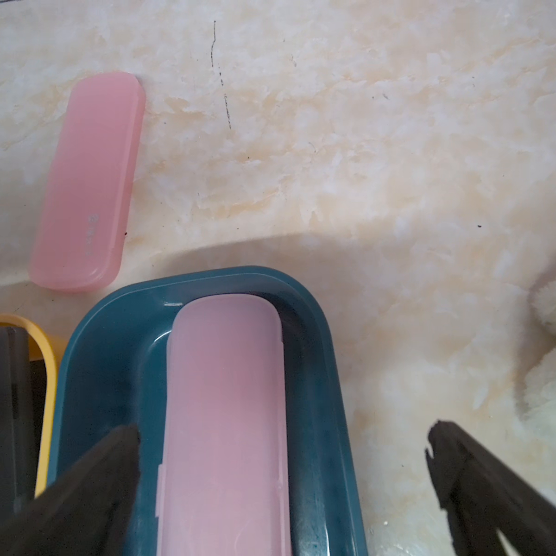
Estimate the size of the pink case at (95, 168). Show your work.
Physical size ≈ 22.8 cm
Endpoints: (69, 291), (116, 72)
Size in the image = sqrt((116 - 69)^2 + (291 - 72)^2) = 224 px
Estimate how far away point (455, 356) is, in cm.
23.6
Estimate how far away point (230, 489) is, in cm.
19.0
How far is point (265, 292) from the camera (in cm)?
21.4
